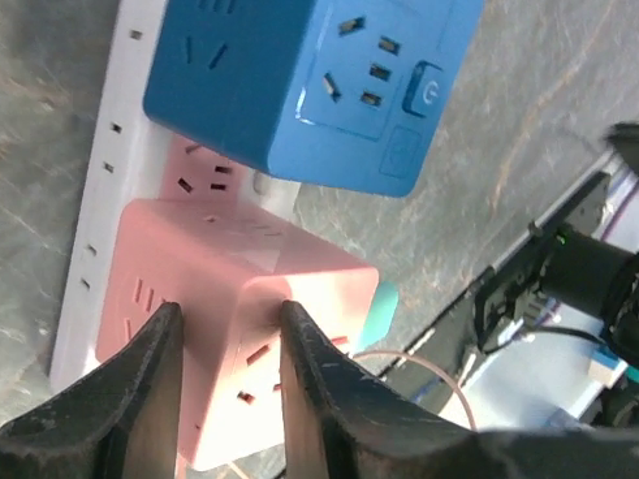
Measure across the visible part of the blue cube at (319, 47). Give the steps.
Actual size ≈ 7.9 cm
Edges: (167, 10), (454, 81)
Size in pixels = sqrt((454 - 167)^2 + (81 - 10)^2) = 296 px
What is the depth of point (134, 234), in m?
0.167
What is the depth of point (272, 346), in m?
0.150
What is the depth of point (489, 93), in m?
0.344
